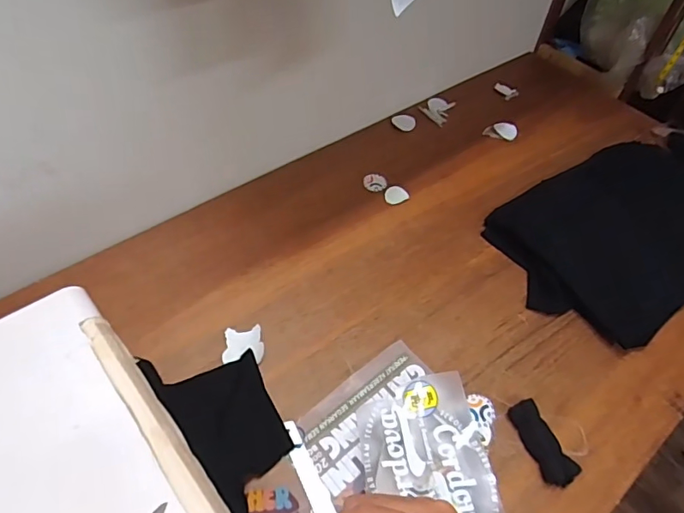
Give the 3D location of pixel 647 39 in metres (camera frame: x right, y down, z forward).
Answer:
(0.836, -0.594, 1.342)

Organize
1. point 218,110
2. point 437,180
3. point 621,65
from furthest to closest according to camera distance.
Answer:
point 621,65 → point 437,180 → point 218,110

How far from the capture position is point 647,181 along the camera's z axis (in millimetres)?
1109

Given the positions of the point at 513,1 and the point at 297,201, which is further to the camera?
the point at 513,1

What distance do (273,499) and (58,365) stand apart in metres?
0.34

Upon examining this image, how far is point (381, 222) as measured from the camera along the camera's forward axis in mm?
1050

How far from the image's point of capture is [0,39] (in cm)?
69.5

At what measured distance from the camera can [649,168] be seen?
44.72 inches

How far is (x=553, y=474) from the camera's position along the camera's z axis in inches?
29.68

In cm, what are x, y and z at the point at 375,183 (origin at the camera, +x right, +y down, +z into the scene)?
(7.6, -16.8, 112.7)

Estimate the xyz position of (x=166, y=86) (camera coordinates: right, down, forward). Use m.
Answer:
(-0.319, -0.310, 0.892)

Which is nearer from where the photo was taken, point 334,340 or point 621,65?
point 334,340

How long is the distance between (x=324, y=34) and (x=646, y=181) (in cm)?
78.6

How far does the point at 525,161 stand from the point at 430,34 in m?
0.41

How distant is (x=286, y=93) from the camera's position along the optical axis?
3.368 feet

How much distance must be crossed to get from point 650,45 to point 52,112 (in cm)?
146.5

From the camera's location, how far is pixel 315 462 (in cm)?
74.5

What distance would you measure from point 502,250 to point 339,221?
1.142ft

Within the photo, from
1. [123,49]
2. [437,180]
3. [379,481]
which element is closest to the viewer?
[379,481]

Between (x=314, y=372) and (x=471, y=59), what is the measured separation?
3.407 ft

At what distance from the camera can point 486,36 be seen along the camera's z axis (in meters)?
1.40

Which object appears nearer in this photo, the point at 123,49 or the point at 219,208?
the point at 123,49

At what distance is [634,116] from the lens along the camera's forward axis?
134.6cm
